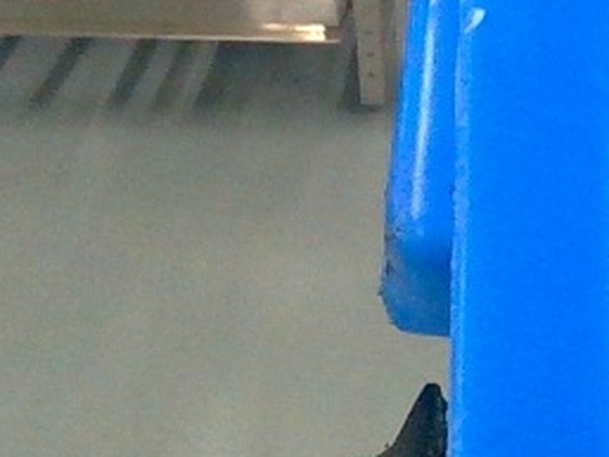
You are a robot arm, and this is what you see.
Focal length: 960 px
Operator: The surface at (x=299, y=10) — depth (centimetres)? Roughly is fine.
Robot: 157 cm
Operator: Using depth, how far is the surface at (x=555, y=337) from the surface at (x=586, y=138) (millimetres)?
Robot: 17 mm
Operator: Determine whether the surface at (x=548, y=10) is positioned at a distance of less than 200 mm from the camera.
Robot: yes
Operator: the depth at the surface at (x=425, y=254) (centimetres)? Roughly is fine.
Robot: 9 cm
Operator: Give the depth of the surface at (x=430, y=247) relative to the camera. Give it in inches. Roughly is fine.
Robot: 3 in
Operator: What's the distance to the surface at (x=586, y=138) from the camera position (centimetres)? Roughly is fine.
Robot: 8 cm
